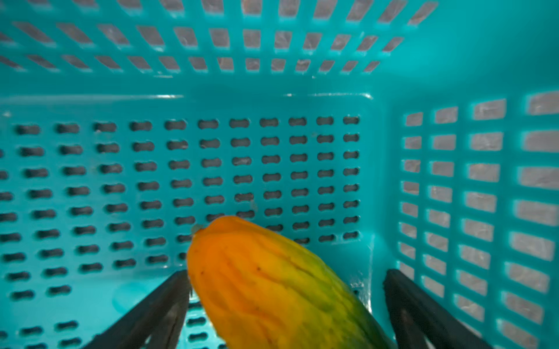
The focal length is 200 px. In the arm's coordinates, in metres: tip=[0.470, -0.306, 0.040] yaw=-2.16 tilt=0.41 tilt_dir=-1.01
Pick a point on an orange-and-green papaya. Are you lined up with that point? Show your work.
Orange-and-green papaya: pixel (276, 301)
Spot straight below the gripper: (281, 285)
Error right in the picture ≈ -0.006 m
Error up in the picture ≈ 0.013 m (as if seen from straight overhead; perspective puts the point's pixel below the landing spot)
Picture right, in the arm's axes = (cos(yaw), sin(yaw)) = (cos(-2.16), sin(-2.16)) = (-0.556, -0.831)
Picture up, in the arm's axes = (-sin(yaw), cos(yaw)) = (0.831, -0.556)
Move = error right × picture right + error up × picture up = -0.006 × (-0.556, -0.831) + 0.013 × (0.831, -0.556) = (0.014, -0.002) m
Target = tip + move = (0.470, -0.306) + (0.014, -0.002) = (0.484, -0.308) m
Distance to move = √(0.014² + (-0.002)²) = 0.014 m
Lined up (within 0.02 m)? 0.014 < 0.02, so yes
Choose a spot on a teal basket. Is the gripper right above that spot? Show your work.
Teal basket: pixel (360, 124)
Spot straight below the gripper: (281, 285)
Error right in the picture ≈ 0.047 m
Error up in the picture ≈ 0.074 m
Picture right, in the arm's axes = (cos(yaw), sin(yaw)) = (cos(-2.16), sin(-2.16)) = (-0.556, -0.831)
Picture up, in the arm's axes = (-sin(yaw), cos(yaw)) = (0.831, -0.556)
Move = error right × picture right + error up × picture up = 0.047 × (-0.556, -0.831) + 0.074 × (0.831, -0.556) = (0.035, -0.080) m
Target = tip + move = (0.470, -0.306) + (0.035, -0.080) = (0.505, -0.386) m
Distance to move = √(0.035² + (-0.080)²) = 0.087 m
Lined up (within 0.02 m)? 0.087 ≥ 0.02, so no
